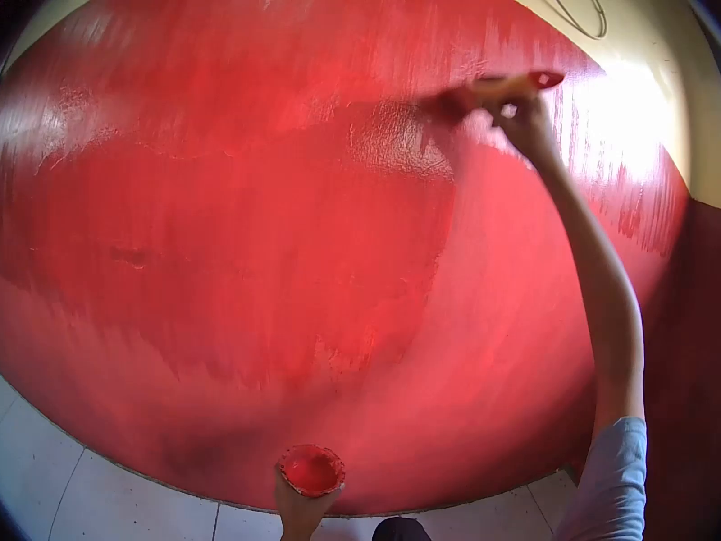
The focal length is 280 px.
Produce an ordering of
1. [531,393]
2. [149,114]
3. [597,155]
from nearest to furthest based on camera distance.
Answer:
[149,114]
[597,155]
[531,393]

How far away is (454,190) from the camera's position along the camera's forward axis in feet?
1.159

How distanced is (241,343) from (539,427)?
823 mm

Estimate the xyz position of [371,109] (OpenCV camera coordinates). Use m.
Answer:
(0.013, -0.203, 0.308)

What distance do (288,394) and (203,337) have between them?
6.85 inches

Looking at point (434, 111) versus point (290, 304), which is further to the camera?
point (290, 304)

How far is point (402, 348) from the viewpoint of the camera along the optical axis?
42.6 cm

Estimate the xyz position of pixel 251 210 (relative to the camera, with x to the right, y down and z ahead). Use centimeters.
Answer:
(-14.1, -7.8, 33.5)

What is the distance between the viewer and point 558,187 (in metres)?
0.230

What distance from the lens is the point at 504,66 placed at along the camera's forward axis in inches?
11.64

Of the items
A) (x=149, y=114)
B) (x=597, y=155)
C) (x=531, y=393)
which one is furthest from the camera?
(x=531, y=393)

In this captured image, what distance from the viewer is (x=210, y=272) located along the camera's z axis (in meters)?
0.350

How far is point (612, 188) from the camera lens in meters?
0.374

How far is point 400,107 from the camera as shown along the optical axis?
0.309 m

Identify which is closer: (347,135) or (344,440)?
(347,135)

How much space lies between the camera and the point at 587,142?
0.340 m

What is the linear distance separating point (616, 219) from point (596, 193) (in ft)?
0.349

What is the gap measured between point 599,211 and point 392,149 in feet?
1.428

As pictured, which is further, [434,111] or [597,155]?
[597,155]

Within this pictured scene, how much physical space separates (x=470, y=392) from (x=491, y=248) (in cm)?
30.0

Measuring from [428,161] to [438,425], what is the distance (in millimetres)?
511

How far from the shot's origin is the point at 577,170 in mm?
355

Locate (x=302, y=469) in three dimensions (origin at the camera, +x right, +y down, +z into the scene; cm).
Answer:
(-9.7, 32.1, 36.0)
